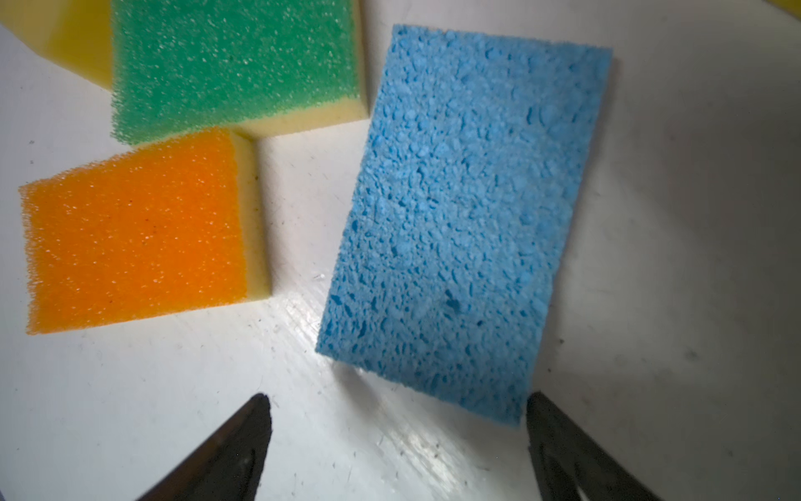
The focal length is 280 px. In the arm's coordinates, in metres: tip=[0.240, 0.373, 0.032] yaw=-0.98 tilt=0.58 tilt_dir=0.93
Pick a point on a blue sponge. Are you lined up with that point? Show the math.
Blue sponge: pixel (485, 115)
Spot straight below the gripper: (407, 381)
Error right in the image ≈ 0.031 m
Error up in the image ≈ 0.093 m
Image right, in the arm's axes = (cos(yaw), sin(yaw)) = (cos(-0.98), sin(-0.98)) = (0.557, -0.830)
Image up, in the arm's axes = (-sin(yaw), cos(yaw)) = (0.830, 0.557)
Move = error right × image right + error up × image up = 0.031 × (0.557, -0.830) + 0.093 × (0.830, 0.557) = (0.094, 0.026) m
Goal = tip + move = (0.240, 0.373) + (0.094, 0.026) = (0.334, 0.399) m
Length of the move = √(0.094² + 0.026²) = 0.098 m
Lined up (within 0.02 m)? 0.098 ≥ 0.02, so no
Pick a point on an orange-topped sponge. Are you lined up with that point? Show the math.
Orange-topped sponge: pixel (146, 232)
Spot straight below the gripper: (407, 381)
Error right in the image ≈ -0.109 m
Error up in the image ≈ 0.057 m
Image right, in the arm's axes = (cos(yaw), sin(yaw)) = (cos(-0.98), sin(-0.98)) = (0.557, -0.830)
Image up, in the arm's axes = (-sin(yaw), cos(yaw)) = (0.830, 0.557)
Move = error right × image right + error up × image up = -0.109 × (0.557, -0.830) + 0.057 × (0.830, 0.557) = (-0.013, 0.122) m
Goal = tip + move = (0.240, 0.373) + (-0.013, 0.122) = (0.227, 0.495) m
Length of the move = √((-0.013)² + 0.122²) = 0.123 m
Lined up (within 0.02 m)? 0.123 ≥ 0.02, so no
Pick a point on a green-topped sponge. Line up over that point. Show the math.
Green-topped sponge: pixel (257, 67)
Spot straight below the gripper: (407, 381)
Error right in the image ≈ -0.057 m
Error up in the image ≈ 0.119 m
Image right, in the arm's axes = (cos(yaw), sin(yaw)) = (cos(-0.98), sin(-0.98)) = (0.557, -0.830)
Image up, in the arm's axes = (-sin(yaw), cos(yaw)) = (0.830, 0.557)
Move = error right × image right + error up × image up = -0.057 × (0.557, -0.830) + 0.119 × (0.830, 0.557) = (0.067, 0.114) m
Goal = tip + move = (0.240, 0.373) + (0.067, 0.114) = (0.307, 0.487) m
Length of the move = √(0.067² + 0.114²) = 0.132 m
Already lined up (within 0.02 m)? 0.132 ≥ 0.02, so no
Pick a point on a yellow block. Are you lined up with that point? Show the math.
Yellow block: pixel (65, 28)
Spot straight below the gripper: (407, 381)
Error right in the image ≈ -0.150 m
Error up in the image ≈ 0.144 m
Image right, in the arm's axes = (cos(yaw), sin(yaw)) = (cos(-0.98), sin(-0.98)) = (0.557, -0.830)
Image up, in the arm's axes = (-sin(yaw), cos(yaw)) = (0.830, 0.557)
Move = error right × image right + error up × image up = -0.150 × (0.557, -0.830) + 0.144 × (0.830, 0.557) = (0.036, 0.205) m
Goal = tip + move = (0.240, 0.373) + (0.036, 0.205) = (0.276, 0.578) m
Length of the move = √(0.036² + 0.205²) = 0.208 m
Lined up (within 0.02 m)? 0.208 ≥ 0.02, so no
